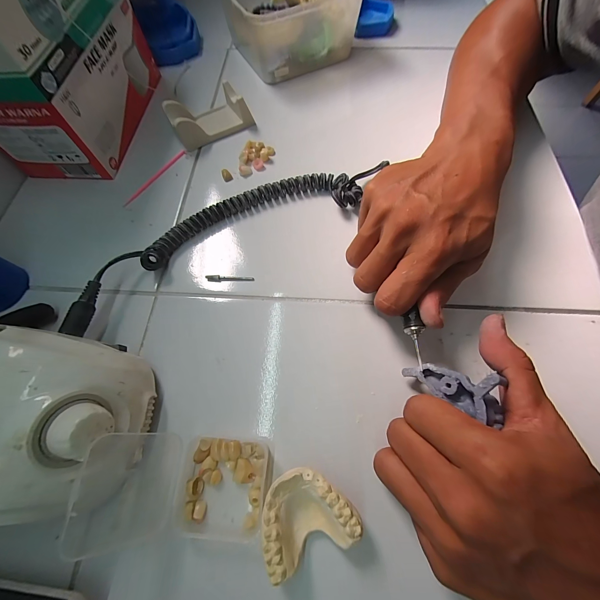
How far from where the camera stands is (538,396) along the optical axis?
0.152m

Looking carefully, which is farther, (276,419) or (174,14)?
(174,14)

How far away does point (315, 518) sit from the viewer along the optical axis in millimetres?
177

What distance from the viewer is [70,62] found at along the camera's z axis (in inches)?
9.39

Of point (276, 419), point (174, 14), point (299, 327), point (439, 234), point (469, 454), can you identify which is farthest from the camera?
point (174, 14)

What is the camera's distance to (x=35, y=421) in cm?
14.4

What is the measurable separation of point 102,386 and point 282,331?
0.131 meters

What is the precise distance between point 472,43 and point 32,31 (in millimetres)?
378

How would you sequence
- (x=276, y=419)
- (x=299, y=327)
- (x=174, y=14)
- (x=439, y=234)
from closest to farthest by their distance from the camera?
1. (x=439, y=234)
2. (x=276, y=419)
3. (x=299, y=327)
4. (x=174, y=14)

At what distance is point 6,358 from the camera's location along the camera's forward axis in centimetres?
15.4

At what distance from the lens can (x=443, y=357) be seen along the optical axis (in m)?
0.221

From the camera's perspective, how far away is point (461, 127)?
0.217m

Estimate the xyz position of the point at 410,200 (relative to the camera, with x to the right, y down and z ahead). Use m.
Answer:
(0.078, -0.070, 0.193)

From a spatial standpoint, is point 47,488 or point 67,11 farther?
point 67,11

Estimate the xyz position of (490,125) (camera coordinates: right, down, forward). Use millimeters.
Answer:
(148, -136, 213)

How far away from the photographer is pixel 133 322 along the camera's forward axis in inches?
9.52

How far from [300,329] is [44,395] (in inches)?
6.67

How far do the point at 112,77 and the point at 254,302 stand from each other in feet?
0.938

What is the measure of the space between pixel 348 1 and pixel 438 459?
481 millimetres

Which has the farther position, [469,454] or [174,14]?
[174,14]

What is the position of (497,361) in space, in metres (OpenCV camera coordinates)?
(0.118, 0.037, 0.164)

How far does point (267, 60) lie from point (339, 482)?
1.507 feet

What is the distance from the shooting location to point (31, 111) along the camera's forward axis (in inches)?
9.29
